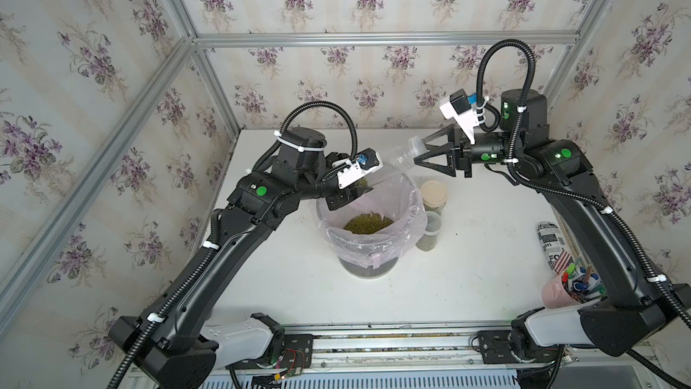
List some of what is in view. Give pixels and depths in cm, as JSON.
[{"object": "mung beans in bin", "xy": [366, 224], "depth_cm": 93.3}, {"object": "pink pen holder cup", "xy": [555, 294], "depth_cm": 76.3}, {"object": "jar with beige lid", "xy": [435, 198], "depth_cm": 85.6}, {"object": "aluminium base rail", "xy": [403, 361], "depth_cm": 73.8}, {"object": "open clear jar", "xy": [427, 243], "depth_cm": 90.3}, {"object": "mesh bin with plastic bag", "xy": [369, 233], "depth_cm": 66.1}]
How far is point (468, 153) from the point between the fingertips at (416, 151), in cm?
11.1
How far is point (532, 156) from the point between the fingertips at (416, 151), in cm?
20.7
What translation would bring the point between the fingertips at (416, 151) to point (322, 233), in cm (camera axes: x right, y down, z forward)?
-19.5, 17.5, 6.2
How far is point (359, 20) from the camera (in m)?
0.958
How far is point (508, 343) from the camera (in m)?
0.751
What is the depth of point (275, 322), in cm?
68.0
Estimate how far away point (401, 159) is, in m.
0.592
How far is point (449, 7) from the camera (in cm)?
93.8
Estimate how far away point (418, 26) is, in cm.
97.2
